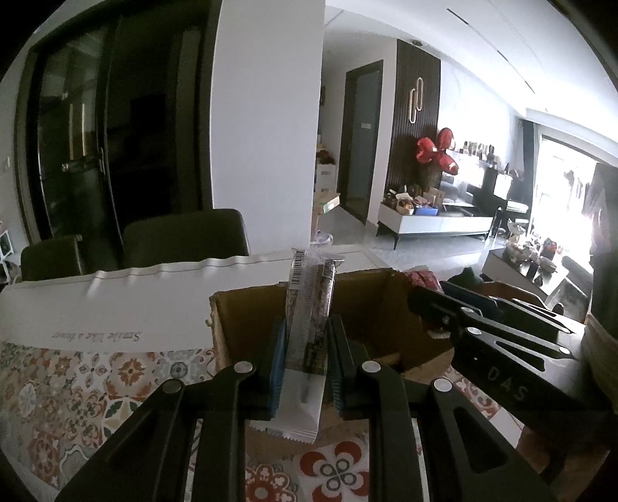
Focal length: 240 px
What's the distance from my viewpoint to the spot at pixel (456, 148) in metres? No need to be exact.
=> Approx. 2.3 meters.
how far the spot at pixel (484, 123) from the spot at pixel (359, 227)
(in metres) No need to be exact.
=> Approx. 2.5 meters.
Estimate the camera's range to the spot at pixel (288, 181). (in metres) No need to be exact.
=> Approx. 1.3 meters.
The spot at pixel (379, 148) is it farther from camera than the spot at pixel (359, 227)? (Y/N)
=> N.
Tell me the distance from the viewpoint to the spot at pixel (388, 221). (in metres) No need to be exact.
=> Approx. 2.3 meters.
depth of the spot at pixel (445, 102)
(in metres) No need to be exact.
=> Approx. 2.0 meters.
